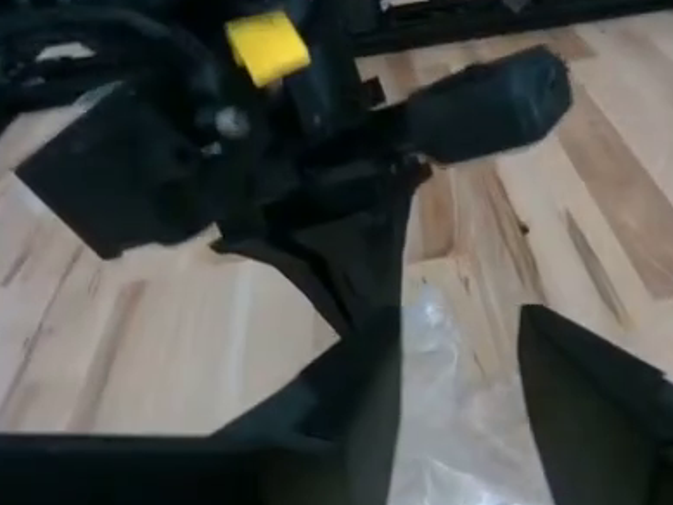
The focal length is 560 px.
- depth excess of point x=571, y=286 over point x=156, y=123: 16.9 cm
- camera range to point x=288, y=395: 7.0 cm
- range point x=179, y=294 to point x=288, y=395: 29.9 cm
